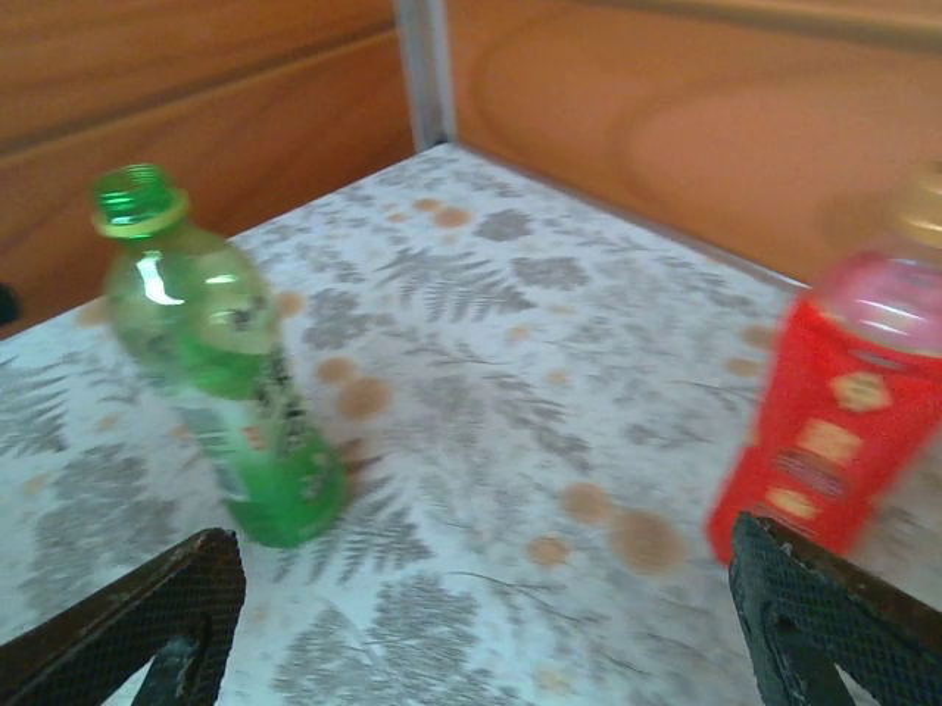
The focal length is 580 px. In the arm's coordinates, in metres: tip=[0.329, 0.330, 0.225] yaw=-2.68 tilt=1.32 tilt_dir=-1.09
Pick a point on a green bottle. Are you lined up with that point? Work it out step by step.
Green bottle: pixel (222, 369)
Where the gripper would land if it went straight down: below the image
Gap right in the image ≈ -0.111 m
Gap up in the image ≈ 0.125 m
Image right, in the arm's axes = (cos(yaw), sin(yaw)) = (cos(-2.68), sin(-2.68)) = (-0.895, -0.445)
Image up, in the arm's axes = (-sin(yaw), cos(yaw)) = (0.445, -0.895)
Move = gap right * image right + gap up * image up = -0.111 * (-0.895, -0.445) + 0.125 * (0.445, -0.895) = (0.155, -0.062) m
Goal = tip + move = (0.329, 0.330) + (0.155, -0.062) = (0.484, 0.268) m
Distance to move = sqrt(0.155^2 + (-0.062)^2) = 0.167 m
Lined up (within 0.02 m)? 0.167 >= 0.02, so no
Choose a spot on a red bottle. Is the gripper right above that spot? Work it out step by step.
Red bottle: pixel (847, 414)
Where the gripper would land if it went straight down: below the image
Gap right in the image ≈ 0.132 m
Gap up in the image ≈ 0.094 m
Image right, in the arm's axes = (cos(yaw), sin(yaw)) = (cos(-2.68), sin(-2.68)) = (-0.895, -0.445)
Image up, in the arm's axes = (-sin(yaw), cos(yaw)) = (0.445, -0.895)
Move = gap right * image right + gap up * image up = 0.132 * (-0.895, -0.445) + 0.094 * (0.445, -0.895) = (-0.076, -0.143) m
Goal = tip + move = (0.329, 0.330) + (-0.076, -0.143) = (0.253, 0.187) m
Distance to move = sqrt((-0.076)^2 + (-0.143)^2) = 0.162 m
Lined up (within 0.02 m)? 0.162 >= 0.02, so no
